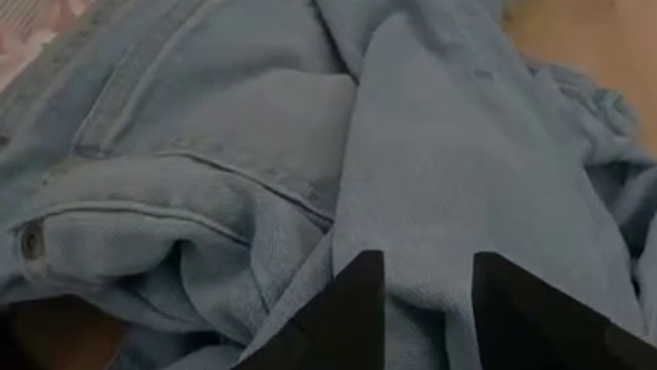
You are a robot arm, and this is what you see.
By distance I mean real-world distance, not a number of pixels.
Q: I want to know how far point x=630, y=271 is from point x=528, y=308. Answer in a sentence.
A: They're about 5.7 inches apart.
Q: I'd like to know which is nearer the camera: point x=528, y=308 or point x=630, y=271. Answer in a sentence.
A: Point x=528, y=308 is nearer the lens.
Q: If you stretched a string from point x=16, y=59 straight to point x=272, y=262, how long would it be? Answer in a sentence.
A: It comes to 6.9 inches.
